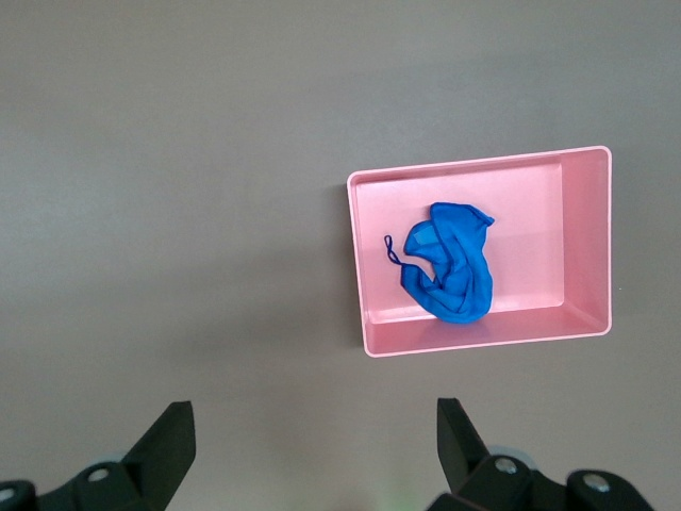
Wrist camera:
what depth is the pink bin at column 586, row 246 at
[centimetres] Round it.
It's 56 centimetres away.

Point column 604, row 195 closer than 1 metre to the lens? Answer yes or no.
yes

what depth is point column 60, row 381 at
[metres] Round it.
0.67 metres or so.

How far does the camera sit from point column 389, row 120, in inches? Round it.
Maybe 23 inches.

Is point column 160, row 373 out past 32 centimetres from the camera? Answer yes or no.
yes

